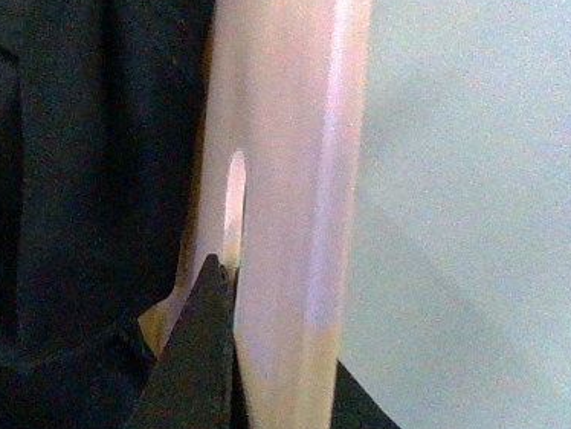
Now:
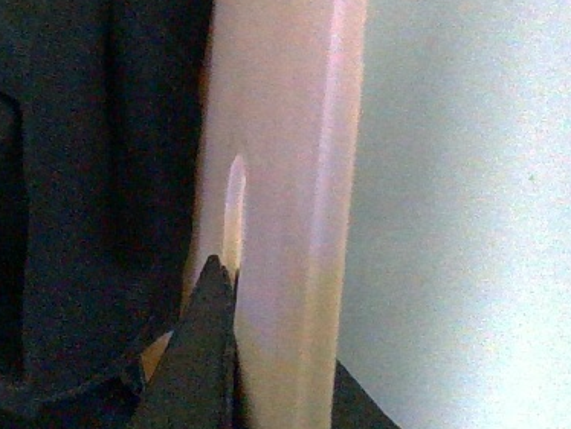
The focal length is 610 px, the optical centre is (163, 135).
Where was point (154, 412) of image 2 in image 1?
on the gripper
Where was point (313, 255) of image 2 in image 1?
moved
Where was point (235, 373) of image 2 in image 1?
on the gripper
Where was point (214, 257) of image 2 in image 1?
on the gripper
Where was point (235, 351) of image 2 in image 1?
on the gripper
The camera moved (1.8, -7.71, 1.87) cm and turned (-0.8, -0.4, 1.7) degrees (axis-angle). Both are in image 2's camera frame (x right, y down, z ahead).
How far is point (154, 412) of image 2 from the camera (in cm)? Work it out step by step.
Same point in image 1: it moves with the camera, so can't triangulate
Depth by eye ≈ 6.6 cm
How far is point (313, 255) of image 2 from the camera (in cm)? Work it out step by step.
Same point in image 1: it moved, so can't triangulate
Depth by eye ≈ 6.2 cm
